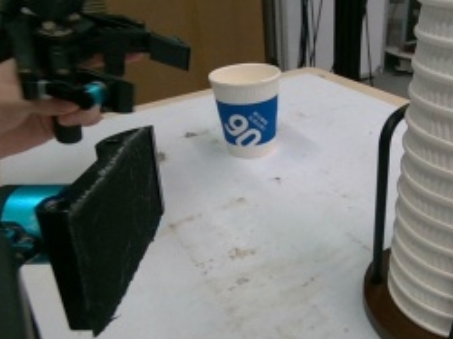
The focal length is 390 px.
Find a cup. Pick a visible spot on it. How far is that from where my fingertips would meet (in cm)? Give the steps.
Where the fingertips would meet: pixel (311, 200), depth ~ 11.2 cm
Cup: pixel (256, 140), depth ~ 44.3 cm
Forward = object depth - fingertip depth = 44.3 - 11.2 = 33.1 cm
Right of the fingertips ~ -3.5 cm
Down from the fingertips ~ -4.3 cm
Distance = sqrt(forward**2 + right**2 + down**2) = sqrt(33.1**2 + (-3.5)**2 + (-4.3)**2) = 33.6 cm
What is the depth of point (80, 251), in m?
0.068
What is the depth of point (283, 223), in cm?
34.4
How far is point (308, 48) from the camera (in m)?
1.405
